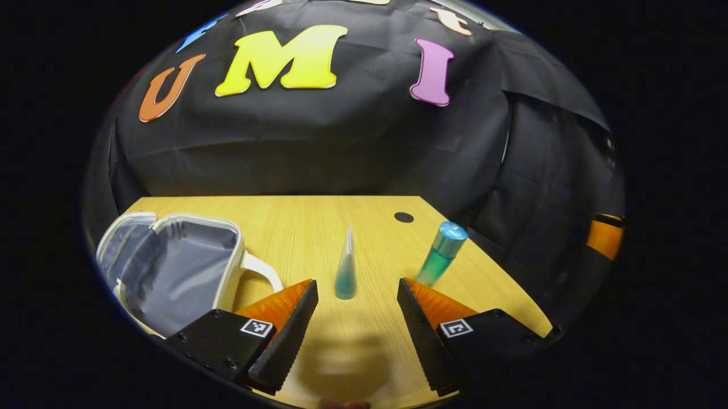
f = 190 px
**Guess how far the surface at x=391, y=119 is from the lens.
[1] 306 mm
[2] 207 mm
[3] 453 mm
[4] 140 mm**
3

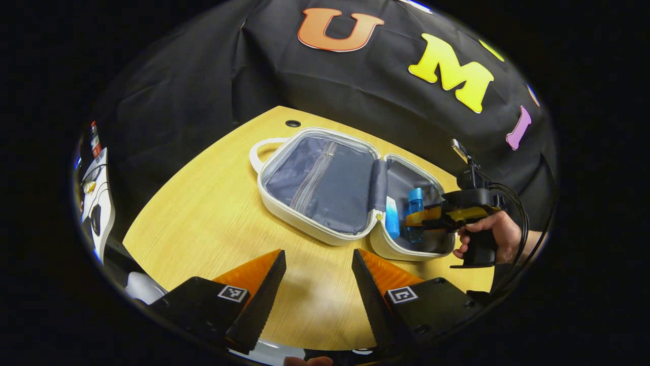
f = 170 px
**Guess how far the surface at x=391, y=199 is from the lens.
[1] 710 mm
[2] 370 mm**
2

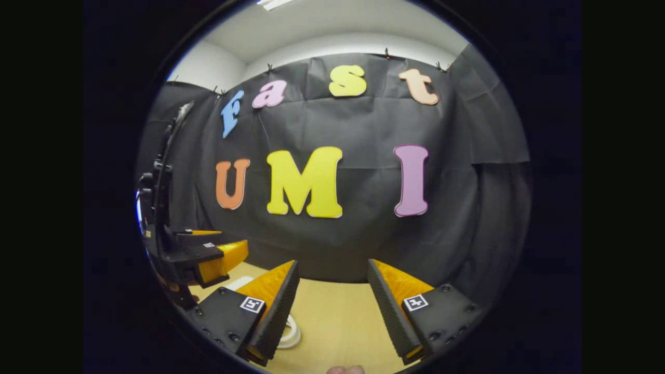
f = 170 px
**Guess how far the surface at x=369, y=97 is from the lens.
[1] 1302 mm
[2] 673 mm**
2

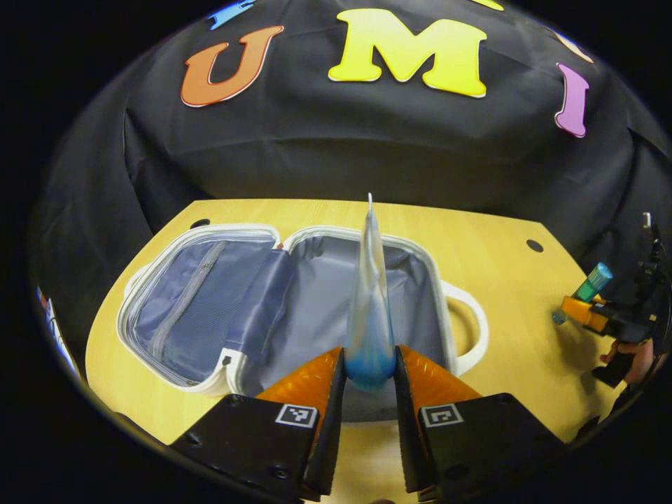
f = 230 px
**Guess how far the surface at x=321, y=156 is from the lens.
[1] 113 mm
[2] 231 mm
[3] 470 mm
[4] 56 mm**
3

